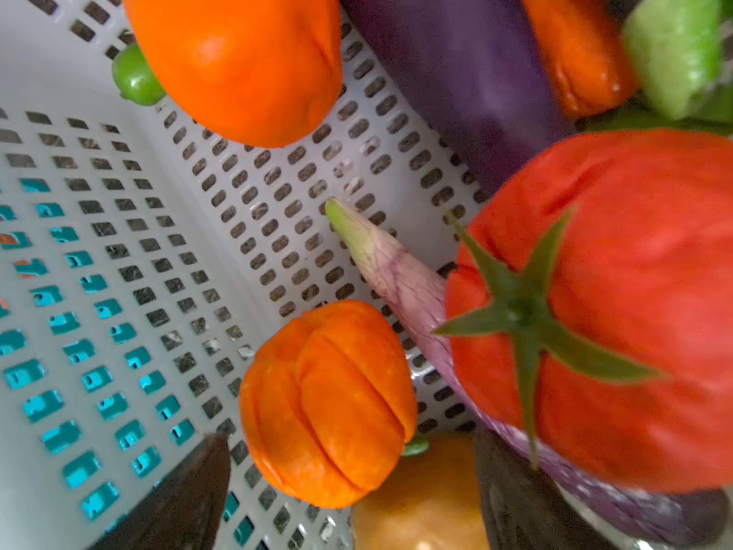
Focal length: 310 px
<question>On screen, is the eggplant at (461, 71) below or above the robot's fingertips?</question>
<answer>In the photo, the eggplant at (461, 71) is above the robot's fingertips.</answer>
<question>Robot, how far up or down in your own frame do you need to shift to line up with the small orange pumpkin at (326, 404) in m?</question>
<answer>0.012 m up in the tool frame.</answer>
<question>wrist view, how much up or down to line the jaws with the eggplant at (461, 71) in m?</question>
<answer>Around 0.097 m up, I think.</answer>
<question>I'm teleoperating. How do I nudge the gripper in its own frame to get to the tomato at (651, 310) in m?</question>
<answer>The tomato at (651, 310) is 0.050 m to the right, 0.060 m up and 0.020 m back.</answer>
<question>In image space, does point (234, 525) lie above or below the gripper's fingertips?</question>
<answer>In the shot, point (234, 525) is below the gripper's fingertips.</answer>
